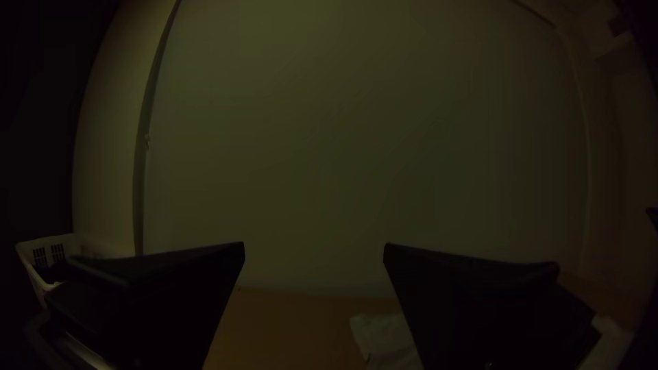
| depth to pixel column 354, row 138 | 23 inches. |
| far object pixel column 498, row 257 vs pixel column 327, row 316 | Pixel column 498, row 257. |
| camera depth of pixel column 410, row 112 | 22 inches. |
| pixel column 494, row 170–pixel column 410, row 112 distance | 13 inches. |
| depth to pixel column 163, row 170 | 24 inches. |
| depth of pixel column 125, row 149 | 24 inches. |
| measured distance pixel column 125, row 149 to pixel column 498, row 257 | 50 inches. |
